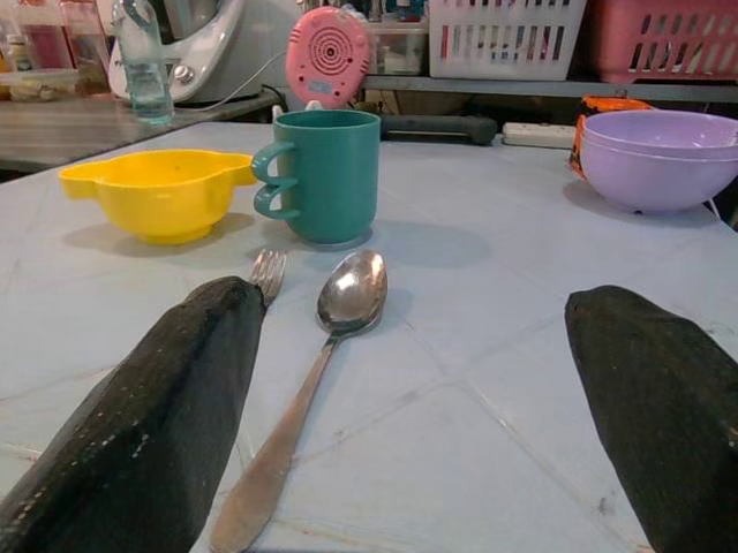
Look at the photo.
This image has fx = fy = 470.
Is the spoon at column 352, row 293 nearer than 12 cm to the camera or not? no
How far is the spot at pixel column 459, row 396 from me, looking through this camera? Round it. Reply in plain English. Somewhere near 21 cm.
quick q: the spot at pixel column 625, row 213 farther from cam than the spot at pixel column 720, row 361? yes
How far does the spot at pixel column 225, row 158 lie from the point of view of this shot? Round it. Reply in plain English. Its depth is about 40 cm.
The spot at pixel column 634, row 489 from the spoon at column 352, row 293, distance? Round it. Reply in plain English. About 19 cm apart.
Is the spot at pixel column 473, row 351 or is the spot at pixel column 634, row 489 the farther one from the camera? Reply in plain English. My answer is the spot at pixel column 473, row 351.
